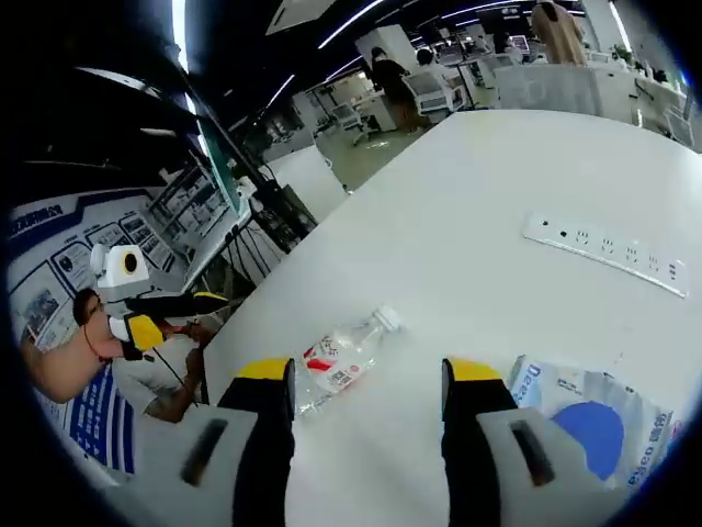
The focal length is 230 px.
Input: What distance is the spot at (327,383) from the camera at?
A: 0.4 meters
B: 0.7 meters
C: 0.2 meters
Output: C: 0.2 meters
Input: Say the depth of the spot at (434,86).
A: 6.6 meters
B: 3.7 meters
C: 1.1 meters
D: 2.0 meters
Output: D: 2.0 meters
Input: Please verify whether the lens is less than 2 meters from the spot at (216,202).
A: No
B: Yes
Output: A: No
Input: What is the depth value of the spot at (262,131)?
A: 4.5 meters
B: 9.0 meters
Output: A: 4.5 meters
